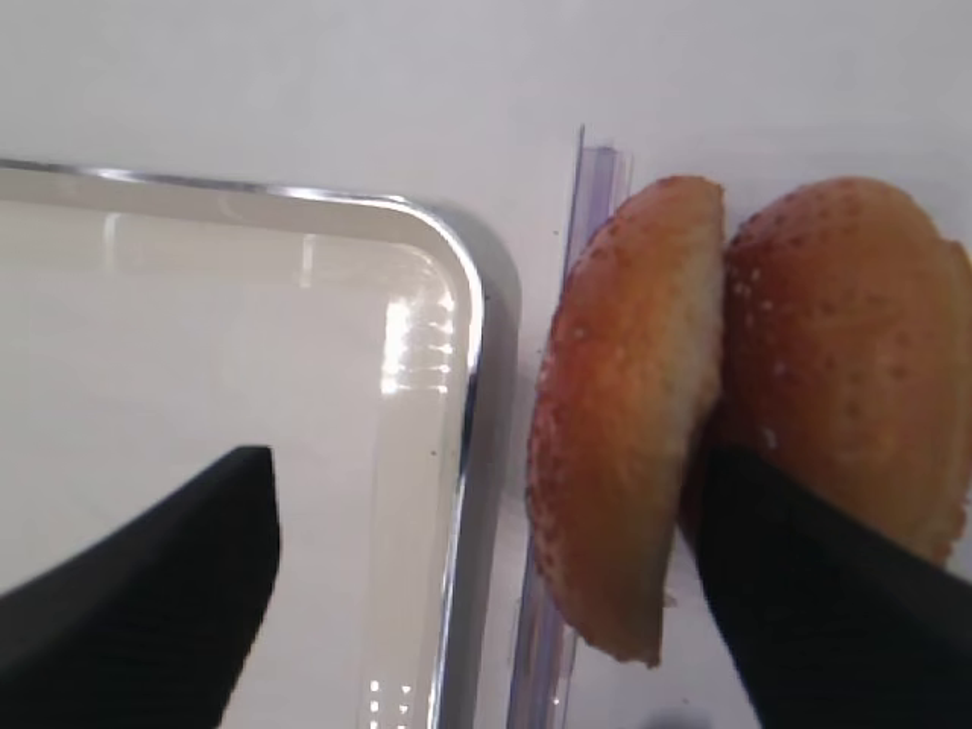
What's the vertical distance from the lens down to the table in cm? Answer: The camera is at 21.4 cm.
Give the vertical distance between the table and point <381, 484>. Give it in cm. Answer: Its height is 0.0 cm.
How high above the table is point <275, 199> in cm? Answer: Its height is 1.8 cm.
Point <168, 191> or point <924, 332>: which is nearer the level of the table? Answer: Point <168, 191> is lower.
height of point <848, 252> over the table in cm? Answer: Its height is 8.4 cm.
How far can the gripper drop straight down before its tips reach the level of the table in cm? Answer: The tips are 9.4 cm up.
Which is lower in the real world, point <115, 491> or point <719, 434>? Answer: Point <115, 491> is lower.
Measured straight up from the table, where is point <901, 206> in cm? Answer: Its height is 7.8 cm.
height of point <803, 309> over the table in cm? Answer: It's 8.5 cm up.
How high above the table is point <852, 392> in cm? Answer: Its height is 9.5 cm.
